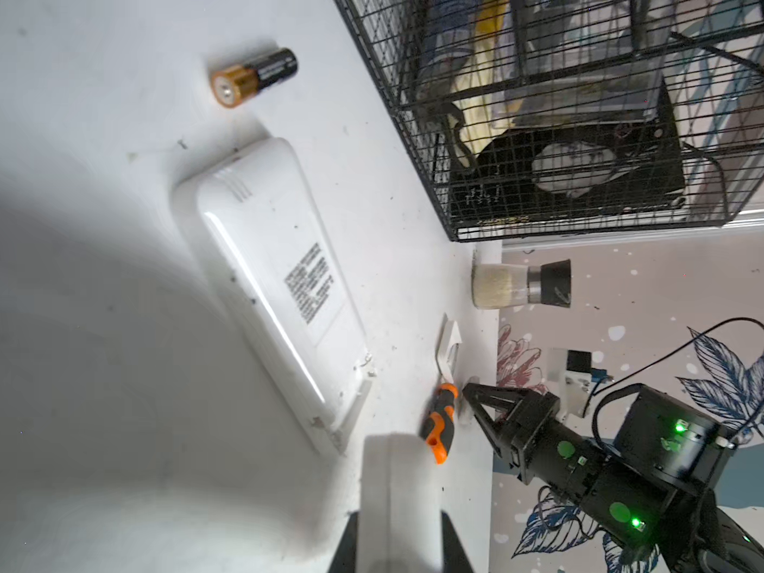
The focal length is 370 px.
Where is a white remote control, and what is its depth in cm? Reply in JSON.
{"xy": [273, 283], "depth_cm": 12.5}
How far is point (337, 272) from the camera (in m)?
0.163
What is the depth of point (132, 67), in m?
0.098
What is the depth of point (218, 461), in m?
0.124
